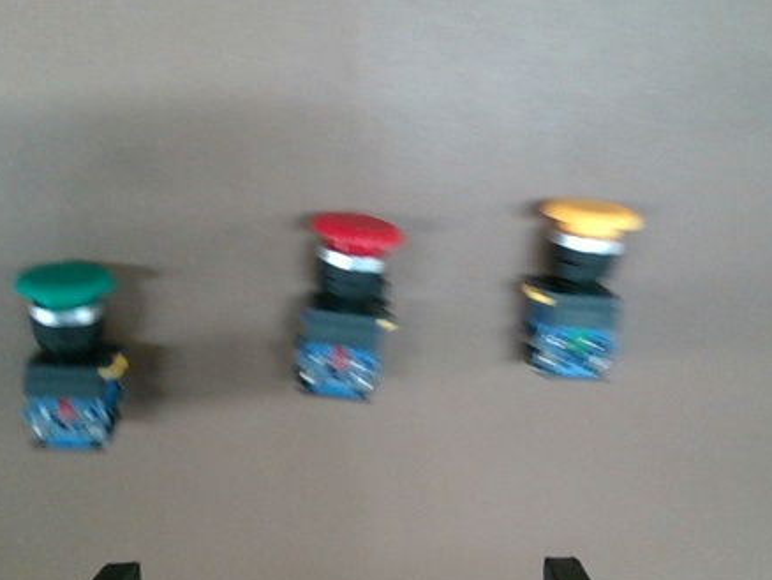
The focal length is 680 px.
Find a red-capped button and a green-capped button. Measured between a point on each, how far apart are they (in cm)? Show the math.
Red-capped button: at (355, 233), depth ≈ 28.1 cm
Green-capped button: at (60, 284), depth ≈ 28.2 cm
Gap in the image plane ≈ 12.4 cm
Depth gap = 28.2 - 28.1 = 0.1 cm
Distance = √(gap in the image plane² + depth gap²) = √(12.4² + 0.1²) = 12.4 cm
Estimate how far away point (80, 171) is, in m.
0.293
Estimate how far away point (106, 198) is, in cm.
29.7
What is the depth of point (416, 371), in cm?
33.4
